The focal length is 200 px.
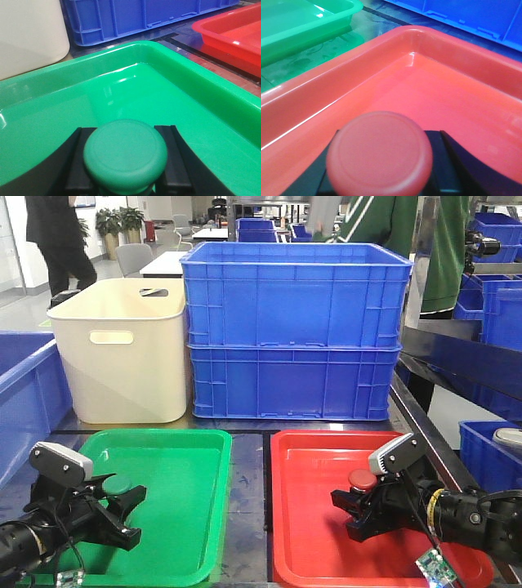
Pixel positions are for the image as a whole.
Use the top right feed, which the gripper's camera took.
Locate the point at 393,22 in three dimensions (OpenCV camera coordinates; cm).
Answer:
(0.3, -11.8, 34.4)

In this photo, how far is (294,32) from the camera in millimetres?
235

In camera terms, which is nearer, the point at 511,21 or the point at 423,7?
the point at 511,21

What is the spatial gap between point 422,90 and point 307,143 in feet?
0.40

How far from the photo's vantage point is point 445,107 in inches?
7.97

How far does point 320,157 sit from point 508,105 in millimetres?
194

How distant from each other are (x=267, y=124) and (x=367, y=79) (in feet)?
0.34

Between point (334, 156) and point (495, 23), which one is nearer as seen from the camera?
point (334, 156)

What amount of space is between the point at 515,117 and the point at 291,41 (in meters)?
0.26

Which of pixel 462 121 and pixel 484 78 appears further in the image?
pixel 484 78

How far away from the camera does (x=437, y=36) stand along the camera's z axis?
24.9 centimetres

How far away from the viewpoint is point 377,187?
0.06m

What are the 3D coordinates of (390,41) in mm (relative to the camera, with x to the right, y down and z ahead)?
(-1, -59, 239)

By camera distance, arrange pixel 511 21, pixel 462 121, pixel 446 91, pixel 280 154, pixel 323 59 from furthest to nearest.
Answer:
pixel 511 21, pixel 323 59, pixel 446 91, pixel 462 121, pixel 280 154

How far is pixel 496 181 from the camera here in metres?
0.07

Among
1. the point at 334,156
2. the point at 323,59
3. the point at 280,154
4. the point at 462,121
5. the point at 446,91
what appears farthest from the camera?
the point at 323,59

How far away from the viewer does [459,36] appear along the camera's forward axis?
0.32 meters

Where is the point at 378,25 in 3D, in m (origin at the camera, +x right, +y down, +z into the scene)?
(-0.021, -0.110, 0.333)

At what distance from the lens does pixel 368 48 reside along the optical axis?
220 mm

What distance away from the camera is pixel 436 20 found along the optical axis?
0.35m

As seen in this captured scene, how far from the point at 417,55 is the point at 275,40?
165 millimetres

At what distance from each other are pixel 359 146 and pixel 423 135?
2.4cm

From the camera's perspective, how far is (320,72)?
18.3 centimetres
